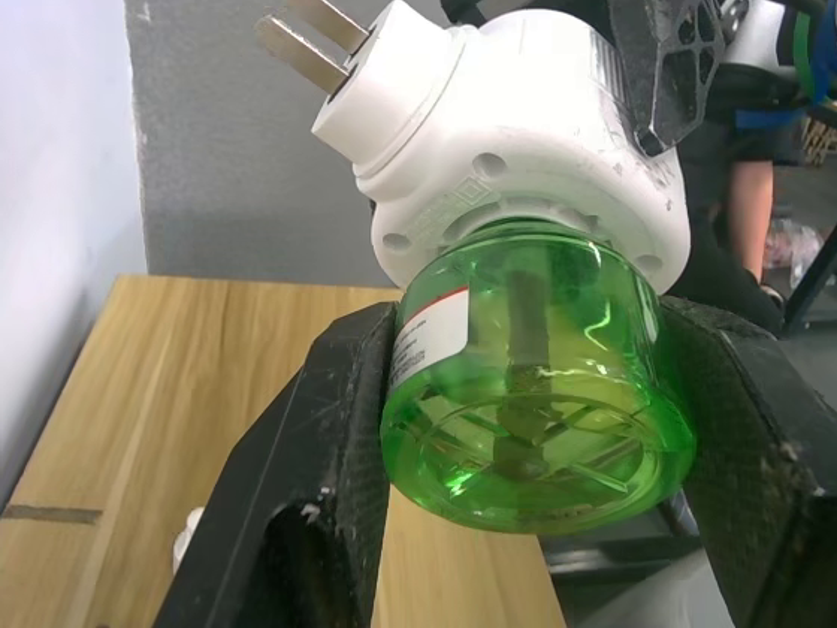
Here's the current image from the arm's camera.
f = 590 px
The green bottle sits 6.9 cm from the camera.
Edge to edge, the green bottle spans 3.7 cm.
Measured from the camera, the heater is 9.0 cm away.
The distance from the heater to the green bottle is 4.1 cm.
